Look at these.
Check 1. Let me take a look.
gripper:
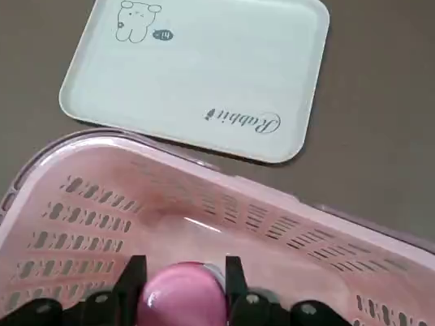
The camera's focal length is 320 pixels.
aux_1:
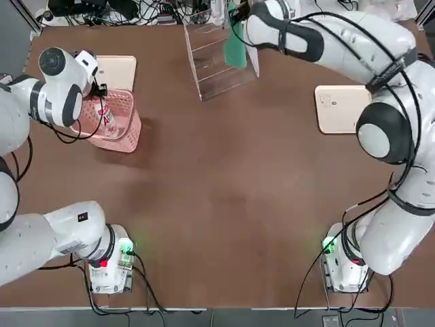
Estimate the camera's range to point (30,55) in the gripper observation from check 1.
Seen from the camera, point (30,55) in the gripper observation from check 1 lies at a depth of 42.5 cm.
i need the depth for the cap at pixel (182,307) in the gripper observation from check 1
The cap at pixel (182,307) in the gripper observation from check 1 appears at a camera distance of 12.5 cm.
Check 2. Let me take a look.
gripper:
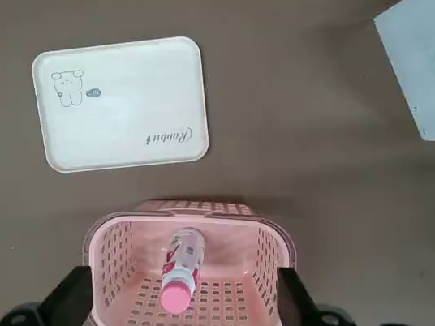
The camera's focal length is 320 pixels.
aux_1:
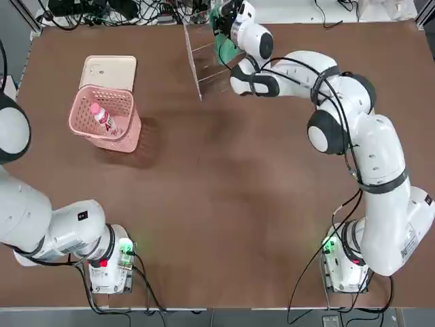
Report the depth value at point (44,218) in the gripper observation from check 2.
The range from the camera to point (44,218) in the gripper observation from check 2 is 60.3 cm.
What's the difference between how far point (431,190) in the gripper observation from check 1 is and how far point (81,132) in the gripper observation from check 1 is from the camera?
Point (431,190) in the gripper observation from check 1 is farther from the camera than point (81,132) in the gripper observation from check 1 by 13.9 cm.
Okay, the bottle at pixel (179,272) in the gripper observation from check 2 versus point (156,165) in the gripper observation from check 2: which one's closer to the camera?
Weighing the bottle at pixel (179,272) in the gripper observation from check 2 against point (156,165) in the gripper observation from check 2 for camera distance, the nearer is the bottle at pixel (179,272) in the gripper observation from check 2.
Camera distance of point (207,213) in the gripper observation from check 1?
Point (207,213) in the gripper observation from check 1 has a depth from the camera of 32.9 cm.
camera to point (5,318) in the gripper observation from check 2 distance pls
The distance between the lens and point (5,318) in the gripper observation from check 2 is 9.3 cm.
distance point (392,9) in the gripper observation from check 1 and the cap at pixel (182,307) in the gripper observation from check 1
Going straight from point (392,9) in the gripper observation from check 1 to the cap at pixel (182,307) in the gripper observation from check 1 covers 43.5 cm.
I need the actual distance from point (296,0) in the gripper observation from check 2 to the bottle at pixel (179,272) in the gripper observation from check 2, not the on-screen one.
Point (296,0) in the gripper observation from check 2 and the bottle at pixel (179,272) in the gripper observation from check 2 are 49.2 cm apart.
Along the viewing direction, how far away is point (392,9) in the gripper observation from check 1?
The camera is separated from point (392,9) in the gripper observation from check 1 by 39.9 cm.
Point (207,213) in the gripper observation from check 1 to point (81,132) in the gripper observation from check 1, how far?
In the real scene, point (207,213) in the gripper observation from check 1 and point (81,132) in the gripper observation from check 1 are separated by 16.7 cm, point to point.
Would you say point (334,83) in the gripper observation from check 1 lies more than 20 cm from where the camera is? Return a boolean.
true
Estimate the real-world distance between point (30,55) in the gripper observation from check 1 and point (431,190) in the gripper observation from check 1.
As the crow flies, point (30,55) in the gripper observation from check 1 to point (431,190) in the gripper observation from check 1 is 52.3 cm.
